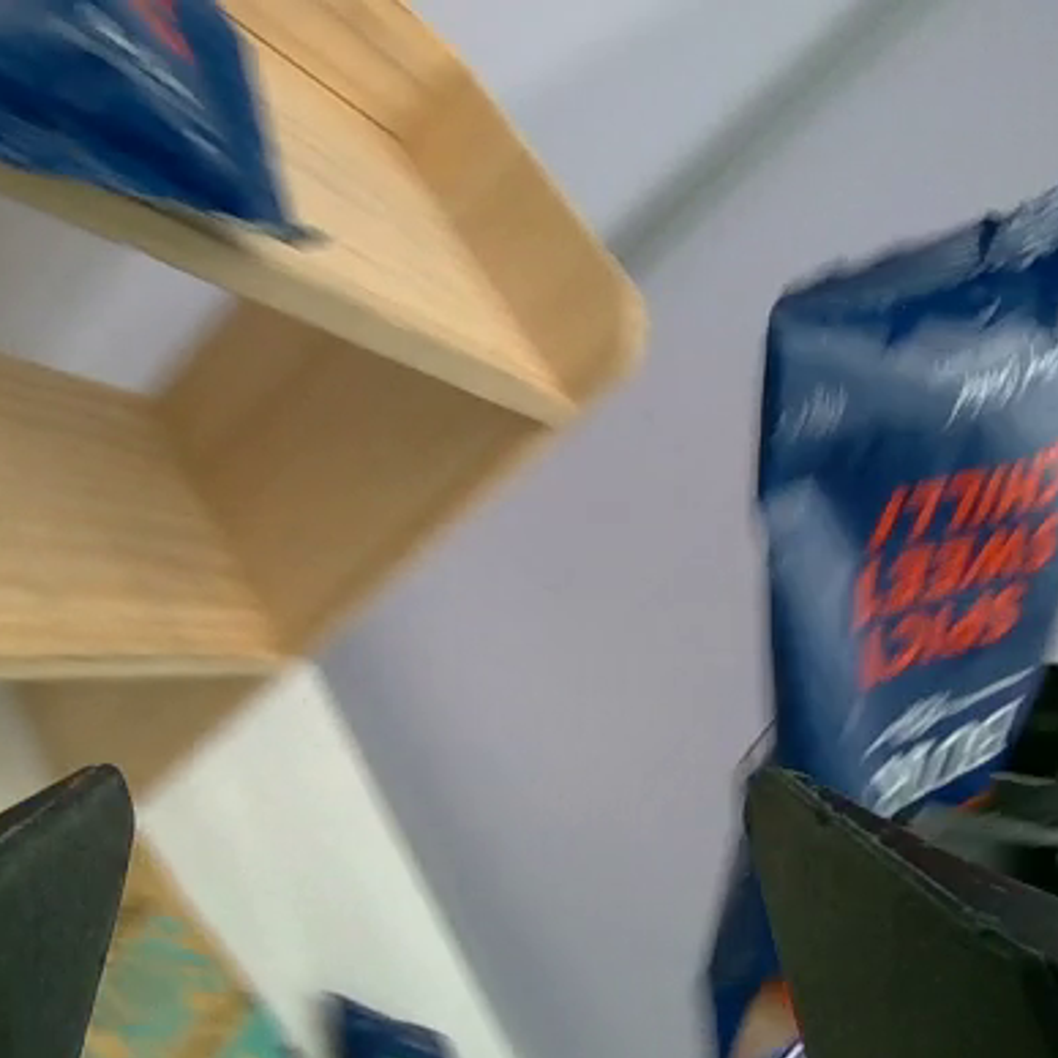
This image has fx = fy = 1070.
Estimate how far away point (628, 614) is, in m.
0.928
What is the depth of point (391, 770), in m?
1.052
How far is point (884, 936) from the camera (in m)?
0.106
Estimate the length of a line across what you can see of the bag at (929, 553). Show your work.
Actual span ≈ 12.5 cm
Endpoints: (909, 810), (954, 234)
Span in pixels = √((954 - 909)² + (810 - 234)²) = 578 px
